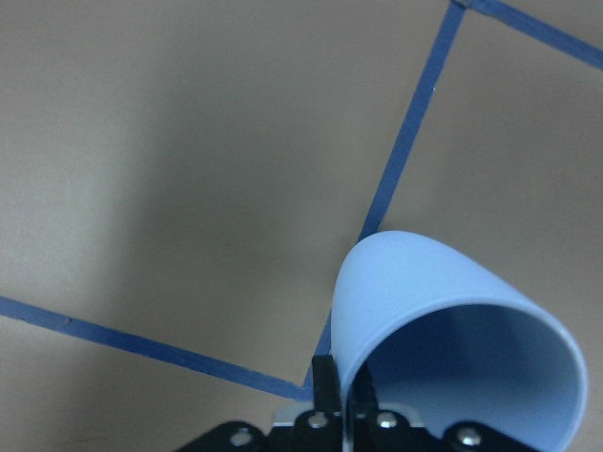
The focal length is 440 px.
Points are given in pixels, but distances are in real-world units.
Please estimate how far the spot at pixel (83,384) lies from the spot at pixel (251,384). 3.6 inches
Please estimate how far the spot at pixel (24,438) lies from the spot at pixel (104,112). 7.3 inches
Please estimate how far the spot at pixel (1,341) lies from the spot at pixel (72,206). 3.3 inches
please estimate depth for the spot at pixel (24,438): 9.7 inches
